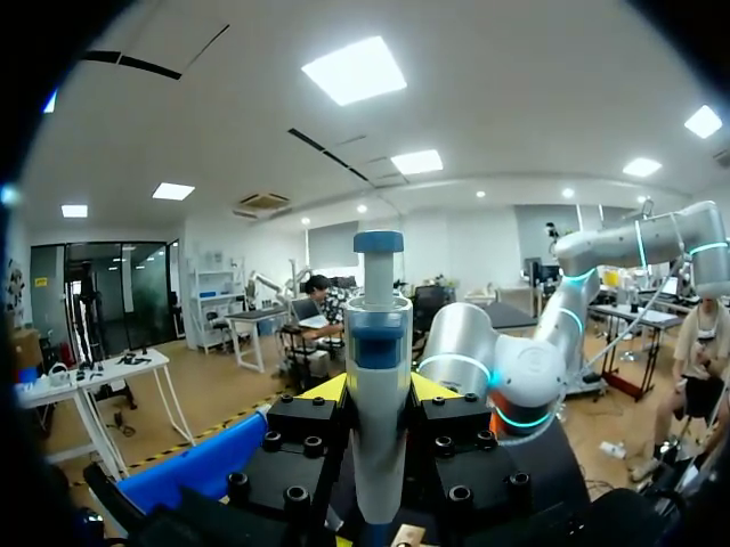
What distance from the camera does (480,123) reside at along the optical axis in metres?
1.88

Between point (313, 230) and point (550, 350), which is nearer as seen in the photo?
point (550, 350)

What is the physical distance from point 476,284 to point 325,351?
3.58 meters

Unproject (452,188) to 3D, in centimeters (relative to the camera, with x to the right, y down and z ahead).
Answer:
(128.3, -163.3, 373.7)

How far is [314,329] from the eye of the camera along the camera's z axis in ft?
6.74

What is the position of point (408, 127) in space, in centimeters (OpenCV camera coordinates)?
(32.7, -159.1, 205.1)

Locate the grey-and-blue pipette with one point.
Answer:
(376, 343)

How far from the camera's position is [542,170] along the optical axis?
2757 mm

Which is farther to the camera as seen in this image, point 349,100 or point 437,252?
point 437,252

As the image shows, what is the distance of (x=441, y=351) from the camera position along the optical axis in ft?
0.93

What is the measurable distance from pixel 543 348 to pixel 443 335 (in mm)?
137

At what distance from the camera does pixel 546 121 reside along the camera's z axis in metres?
1.55

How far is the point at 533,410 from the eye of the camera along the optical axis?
0.744 feet

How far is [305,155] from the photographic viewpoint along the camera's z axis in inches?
97.74

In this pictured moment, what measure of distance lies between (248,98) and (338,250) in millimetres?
4788

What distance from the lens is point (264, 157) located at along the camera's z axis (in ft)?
7.61

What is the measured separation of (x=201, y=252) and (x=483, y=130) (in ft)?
16.60

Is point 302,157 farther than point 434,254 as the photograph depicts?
No
